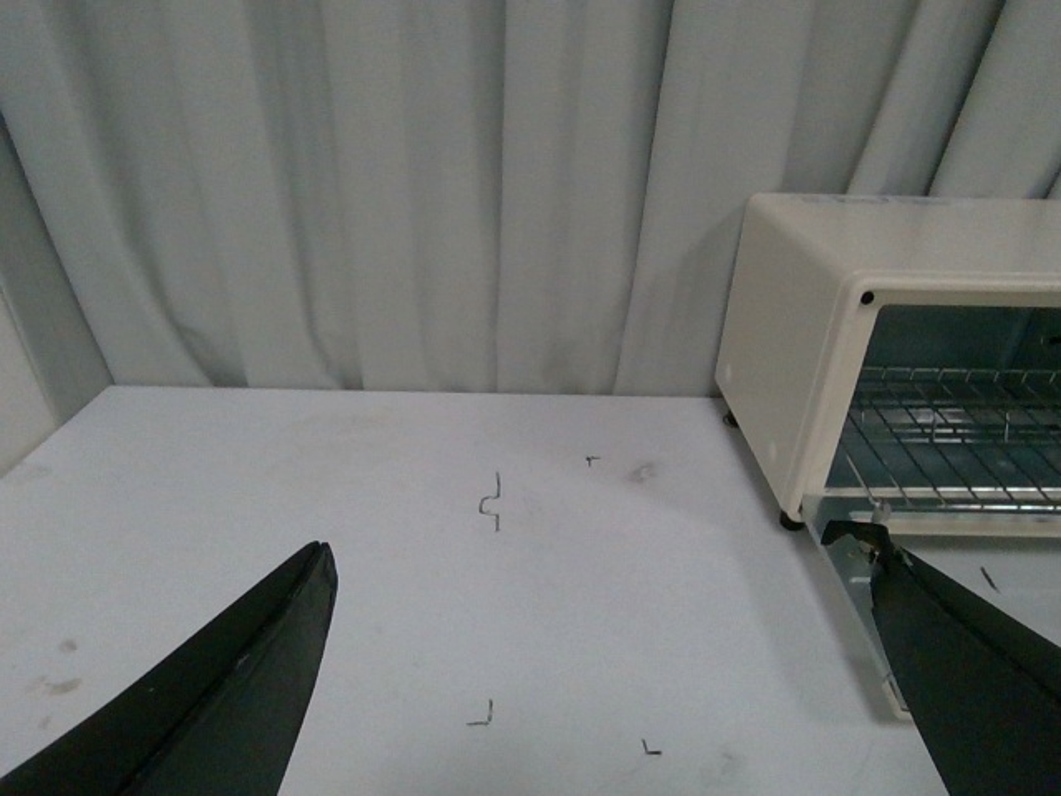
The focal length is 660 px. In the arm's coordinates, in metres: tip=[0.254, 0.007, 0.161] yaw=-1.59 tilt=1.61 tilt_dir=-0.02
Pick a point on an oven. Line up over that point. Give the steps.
Oven: pixel (798, 349)
Going straight down, the gripper lands: below the image
Offset right in the image: about 0.170 m
Offset up in the image: about 0.315 m
Image right, in the arm's axes = (cos(yaw), sin(yaw)) = (cos(-1.59), sin(-1.59)) = (-0.019, -1.000)
Image up, in the arm's axes = (-sin(yaw), cos(yaw)) = (1.000, -0.019)
Move = offset right * image right + offset up * image up = 0.170 * (-0.019, -1.000) + 0.315 * (1.000, -0.019) = (0.312, -0.176) m
Goal = tip + move = (0.254, 0.007) + (0.312, -0.176) = (0.566, -0.169) m
Length of the move = sqrt(0.312^2 + (-0.176)^2) = 0.358 m
Lined up to begin with (within 0.02 m)? 0.358 >= 0.02, so no
